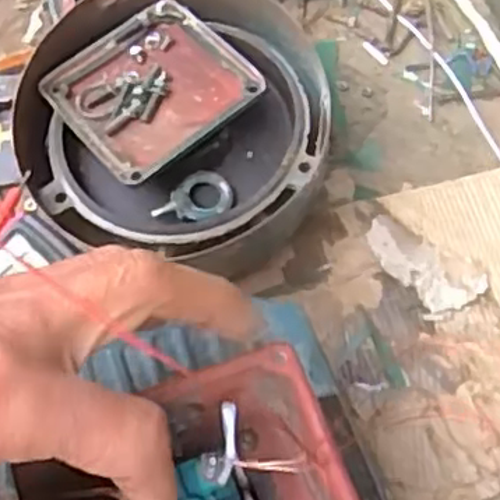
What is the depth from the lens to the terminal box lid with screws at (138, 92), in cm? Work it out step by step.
Opposite edges: (78, 141), (224, 38)
Actual span across the view: about 11.4 cm
Apparent span = sqrt((224 - 78)^2 + (141 - 38)^2) = 179 px
Focal length: about 830 px
Depth = focal length * actual span / apparent span = 830 * 11.4 / 179 = 52.9 cm
